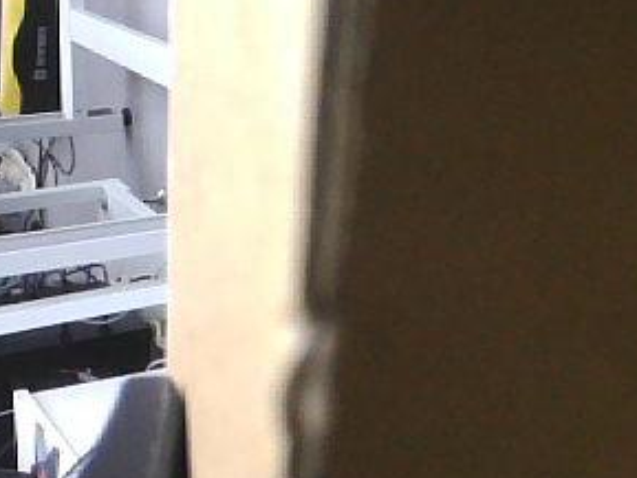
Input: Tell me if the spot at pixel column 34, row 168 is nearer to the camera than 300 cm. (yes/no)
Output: No.
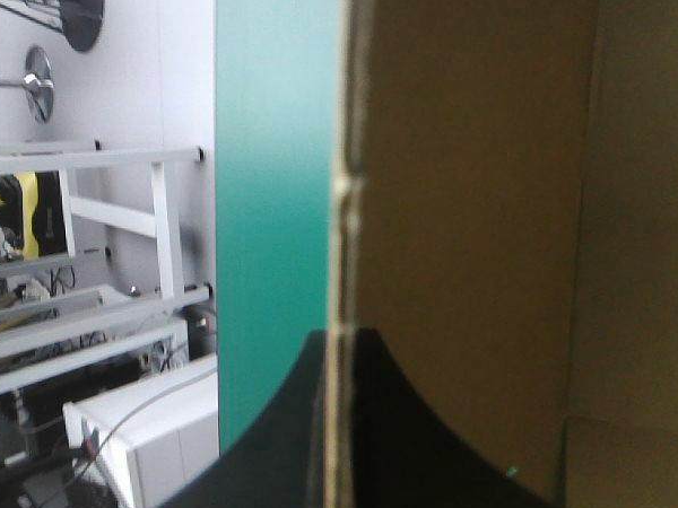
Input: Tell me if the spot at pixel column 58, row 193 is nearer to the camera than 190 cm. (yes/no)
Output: No.
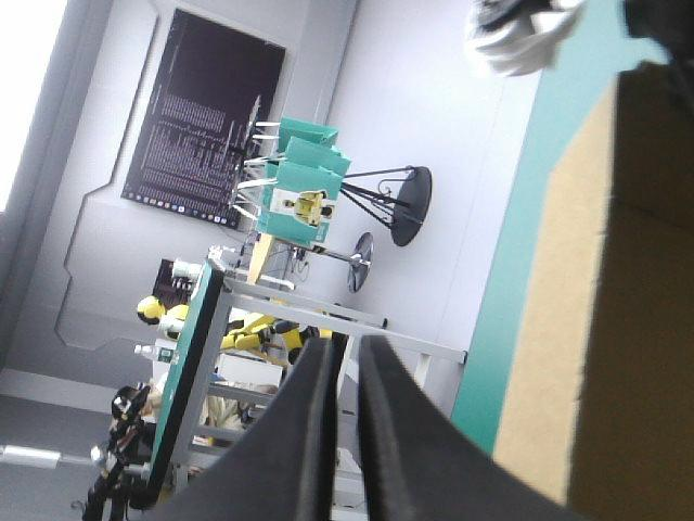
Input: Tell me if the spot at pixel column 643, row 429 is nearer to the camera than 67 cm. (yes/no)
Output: Yes.
